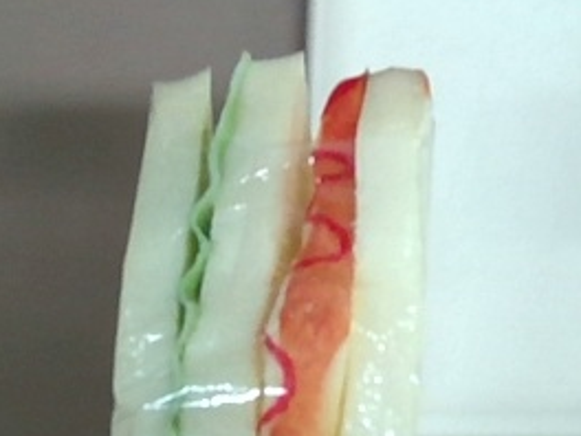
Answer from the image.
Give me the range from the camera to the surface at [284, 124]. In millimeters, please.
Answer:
131
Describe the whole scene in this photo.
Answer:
A sandwich with pale bread layers stands in the middle of the view, with a wavy green filling on the left and an orange-red filling with thin red squiggles on the right. Shiny reflections suggest a clear wrapping over it. The background is dark gray-brown on the left and plain white on the right.
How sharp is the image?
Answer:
The image is somewhat soft and grainy, with little fine detail.
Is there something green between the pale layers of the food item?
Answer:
Yes, a thin, wavy green layer is visible.
